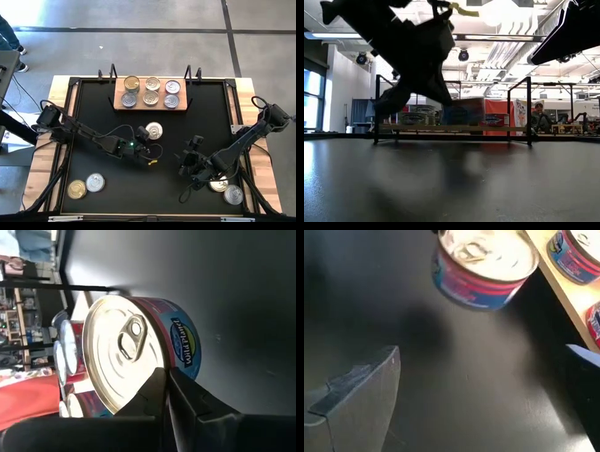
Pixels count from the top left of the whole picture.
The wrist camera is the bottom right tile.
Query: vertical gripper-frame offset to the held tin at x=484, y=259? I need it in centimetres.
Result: 1.2 centimetres up.
